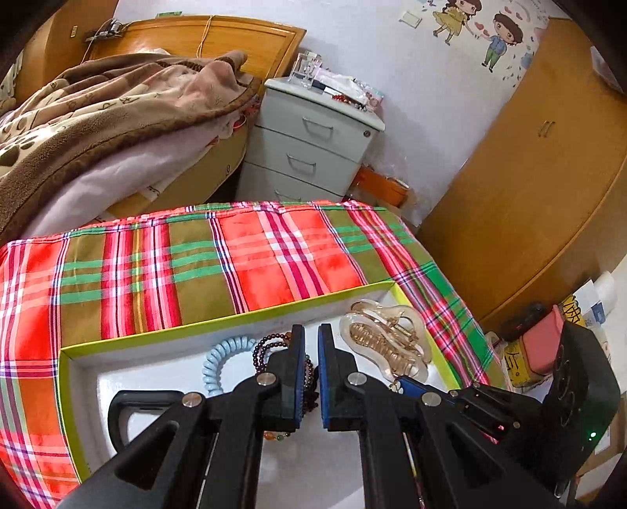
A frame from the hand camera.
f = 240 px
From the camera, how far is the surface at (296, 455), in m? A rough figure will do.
0.12 m.
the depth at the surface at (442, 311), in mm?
269 mm.
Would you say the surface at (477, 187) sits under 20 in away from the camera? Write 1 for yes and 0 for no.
0
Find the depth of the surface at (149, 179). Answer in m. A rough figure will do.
0.35 m.
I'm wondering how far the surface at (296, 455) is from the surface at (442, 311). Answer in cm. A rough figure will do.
24 cm.
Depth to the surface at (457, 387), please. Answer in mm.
166 mm.
